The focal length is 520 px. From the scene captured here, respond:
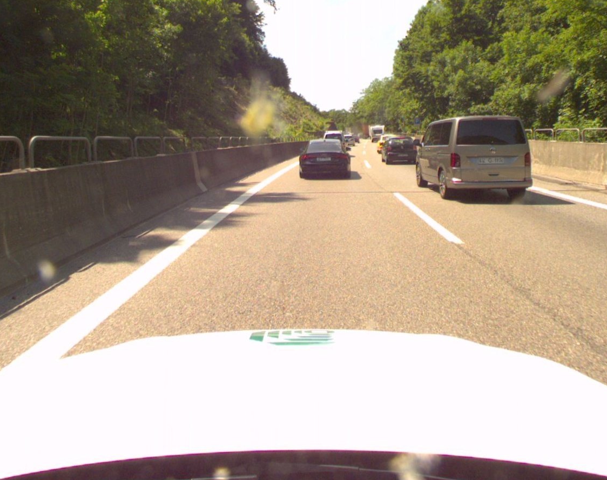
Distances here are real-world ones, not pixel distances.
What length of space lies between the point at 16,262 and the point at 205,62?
63.2 metres

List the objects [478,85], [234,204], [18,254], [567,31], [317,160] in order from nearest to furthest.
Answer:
1. [18,254]
2. [234,204]
3. [317,160]
4. [567,31]
5. [478,85]

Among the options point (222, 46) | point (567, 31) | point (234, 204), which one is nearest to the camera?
point (234, 204)

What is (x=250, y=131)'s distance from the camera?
64.8 metres

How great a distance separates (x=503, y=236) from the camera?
314 inches

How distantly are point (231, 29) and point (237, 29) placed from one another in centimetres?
224

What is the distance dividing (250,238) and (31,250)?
10.1 feet

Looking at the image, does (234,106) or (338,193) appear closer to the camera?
(338,193)

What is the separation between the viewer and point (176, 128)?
57.3 meters

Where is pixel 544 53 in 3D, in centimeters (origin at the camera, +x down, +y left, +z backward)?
(-973, -1279, -2692)

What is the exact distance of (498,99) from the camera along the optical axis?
32.8 meters

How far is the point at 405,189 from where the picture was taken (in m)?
14.7

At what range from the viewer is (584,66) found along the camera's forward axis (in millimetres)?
25415

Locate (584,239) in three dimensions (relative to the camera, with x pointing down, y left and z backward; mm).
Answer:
(-45, -3886, -7576)

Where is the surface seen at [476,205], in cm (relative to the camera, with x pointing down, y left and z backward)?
(-77, -362, -1127)

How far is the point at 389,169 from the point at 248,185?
28.2ft

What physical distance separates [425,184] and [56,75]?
19.6 meters

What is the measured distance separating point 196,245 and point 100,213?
1.71 meters

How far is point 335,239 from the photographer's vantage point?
785 cm

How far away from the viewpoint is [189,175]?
44.2 feet

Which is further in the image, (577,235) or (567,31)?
(567,31)

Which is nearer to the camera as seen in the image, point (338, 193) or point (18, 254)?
point (18, 254)

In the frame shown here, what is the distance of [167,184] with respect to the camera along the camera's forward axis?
11505 millimetres
